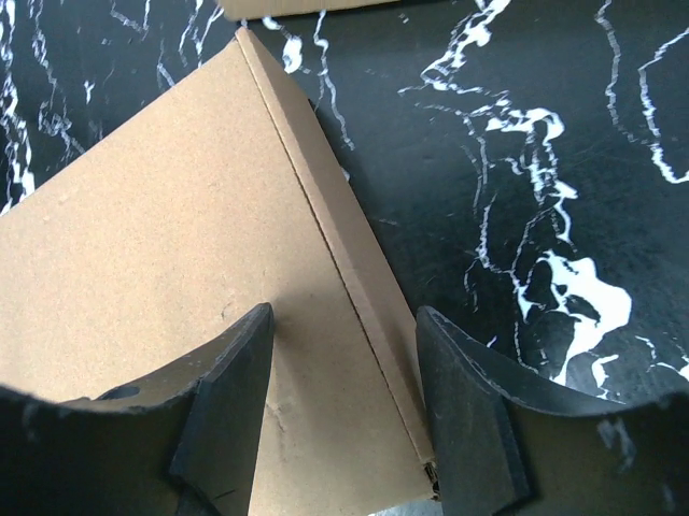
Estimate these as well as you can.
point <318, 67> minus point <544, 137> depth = 4.5 cm
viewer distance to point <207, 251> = 17.2 cm
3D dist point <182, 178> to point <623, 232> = 18.4 cm
